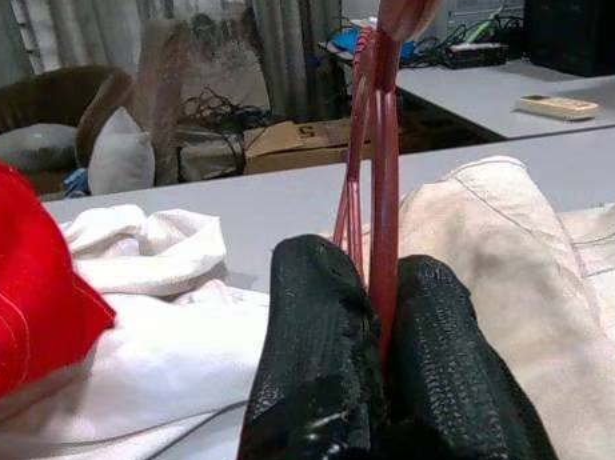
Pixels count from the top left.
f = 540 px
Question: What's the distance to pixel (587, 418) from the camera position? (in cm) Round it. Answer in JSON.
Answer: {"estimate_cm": 17}

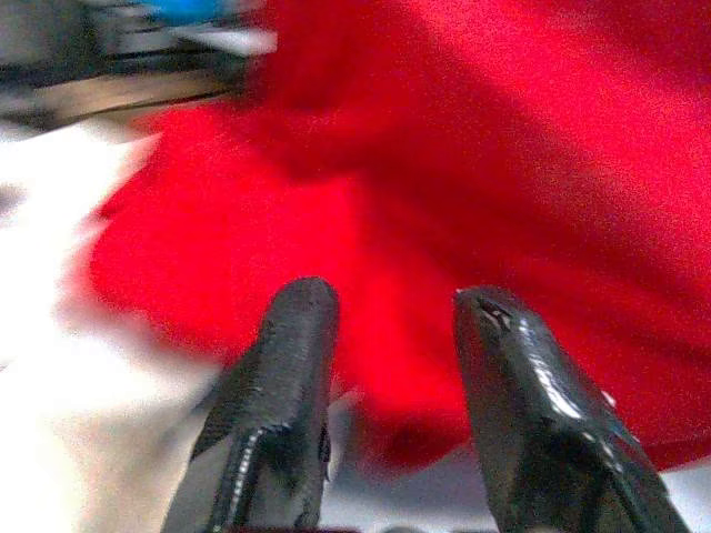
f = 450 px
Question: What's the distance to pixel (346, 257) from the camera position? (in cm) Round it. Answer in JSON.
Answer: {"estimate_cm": 20}

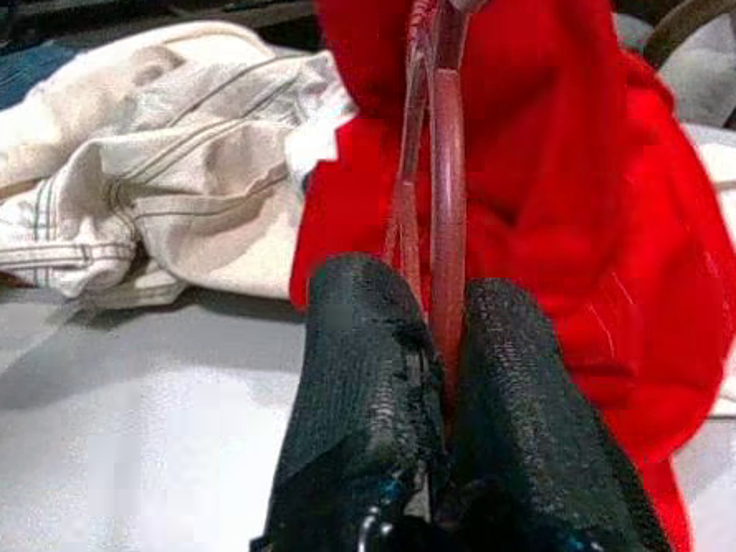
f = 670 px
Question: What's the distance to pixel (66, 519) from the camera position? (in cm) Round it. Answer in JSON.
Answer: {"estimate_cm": 26}

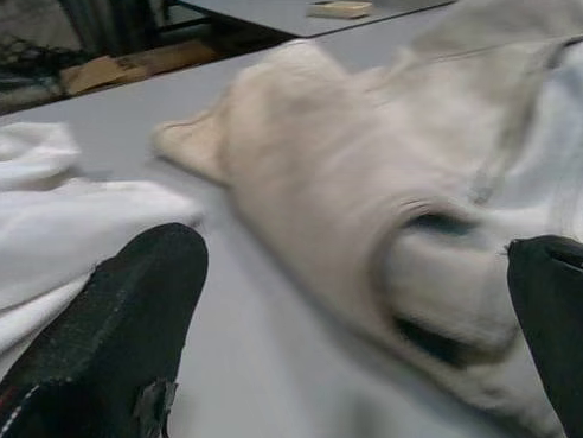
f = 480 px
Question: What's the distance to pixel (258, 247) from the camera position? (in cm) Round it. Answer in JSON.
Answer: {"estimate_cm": 31}

